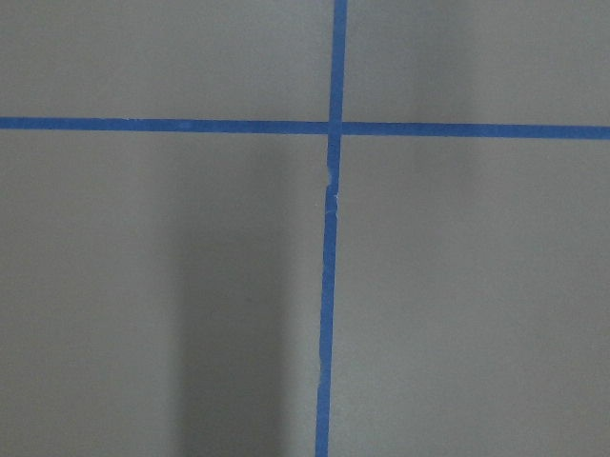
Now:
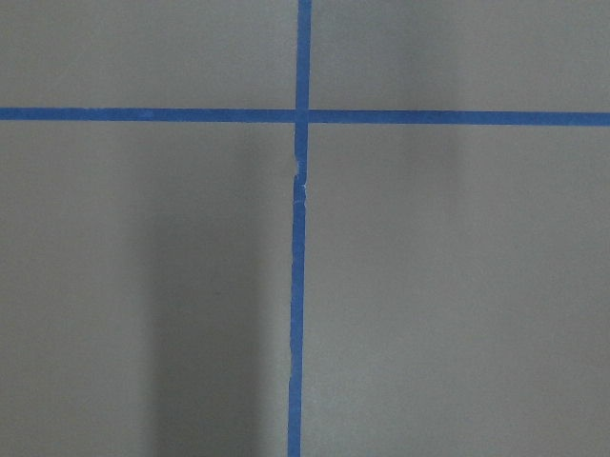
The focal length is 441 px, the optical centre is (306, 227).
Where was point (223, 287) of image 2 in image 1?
[255, 293]
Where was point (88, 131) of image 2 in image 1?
[128, 141]
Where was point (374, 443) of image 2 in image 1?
[401, 451]
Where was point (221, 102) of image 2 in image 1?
[257, 114]
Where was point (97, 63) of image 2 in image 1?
[139, 75]
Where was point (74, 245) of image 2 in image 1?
[113, 250]
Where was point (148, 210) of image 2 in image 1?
[184, 218]
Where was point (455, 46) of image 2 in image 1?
[487, 60]
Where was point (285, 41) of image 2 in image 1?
[320, 55]
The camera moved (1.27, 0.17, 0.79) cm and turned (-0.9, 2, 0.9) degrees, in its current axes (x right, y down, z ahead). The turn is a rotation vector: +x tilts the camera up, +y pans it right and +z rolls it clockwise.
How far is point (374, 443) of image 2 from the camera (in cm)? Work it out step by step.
In image 1: (401, 451)
Lens distortion: small
Without the rotation = (401, 451) rotated by (0.9, -2, -0.9) degrees = (388, 439)
Disparity in x = 388 - 374 = 14 px
Pixels from centre = 388 - 306 = 82 px
Depth = (focal length * move right - pixels from centre * move ahead) / disparity = (441 * 1.27 - 82 * 0.79) / 14 = (560.07 - 64.78) / 14 = 495.29 / 14 = 35.4 cm
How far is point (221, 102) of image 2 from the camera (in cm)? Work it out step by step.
In image 1: (257, 114)
Lens distortion: small
Without the rotation = (257, 114) rotated by (0.9, -2, -0.9) degrees = (239, 107)
Disparity in x = 239 - 221 = 18 px
Pixels from centre = 239 - 306 = -67 px
Depth = (focal length * move right - pixels from centre * move ahead) / disparity = (441 * 1.27 - (-67) * 0.79) / 18 = (560.07 - (-52.93)) / 18 = 613 / 18 = 34.1 cm
